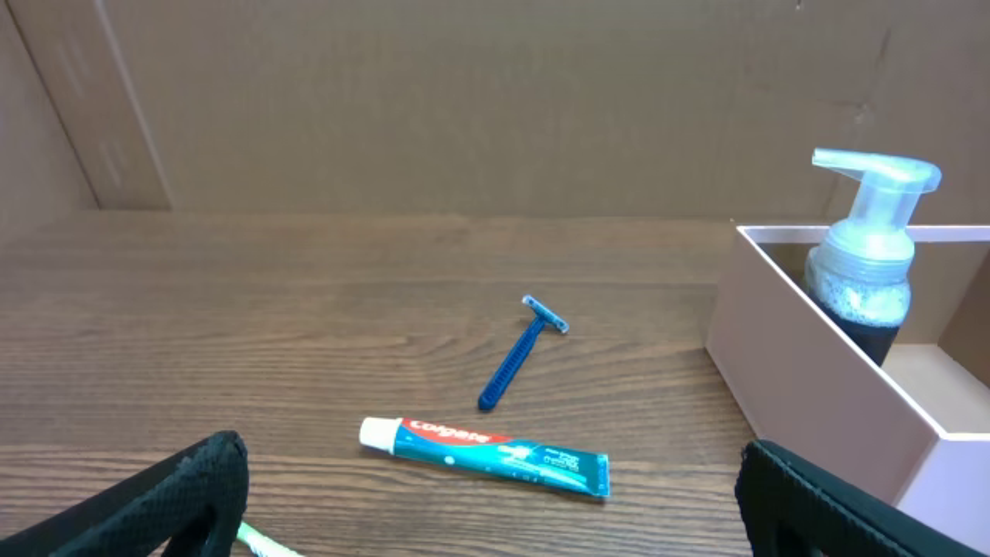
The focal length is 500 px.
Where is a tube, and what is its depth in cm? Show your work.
Pixel: (528, 461)
Edges: (361, 432), (608, 476)
Apparent size = sqrt((608 - 361)^2 + (476 - 432)^2) = 251 px
Real size: about 14.2 cm
Distance from the camera = focal length * real size / apparent size = 500 * 14.2 / 251 = 28.3 cm
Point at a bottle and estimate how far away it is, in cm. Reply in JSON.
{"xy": [857, 265], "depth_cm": 26.2}
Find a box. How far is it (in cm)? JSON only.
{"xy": [888, 424], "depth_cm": 20.4}
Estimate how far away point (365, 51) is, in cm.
52.5
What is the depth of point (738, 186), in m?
0.589
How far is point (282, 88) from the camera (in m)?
0.547
